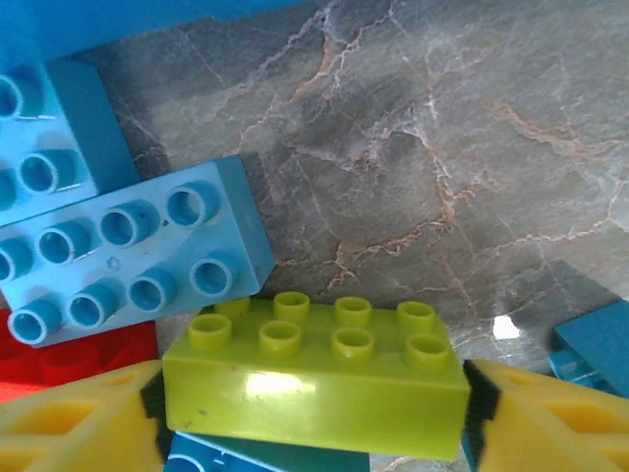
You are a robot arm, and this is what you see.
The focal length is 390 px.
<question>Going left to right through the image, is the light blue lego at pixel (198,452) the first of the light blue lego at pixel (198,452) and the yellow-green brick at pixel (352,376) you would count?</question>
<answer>Yes.</answer>
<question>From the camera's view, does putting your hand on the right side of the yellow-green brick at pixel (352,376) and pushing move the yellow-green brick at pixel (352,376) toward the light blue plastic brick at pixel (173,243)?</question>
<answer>Yes.</answer>
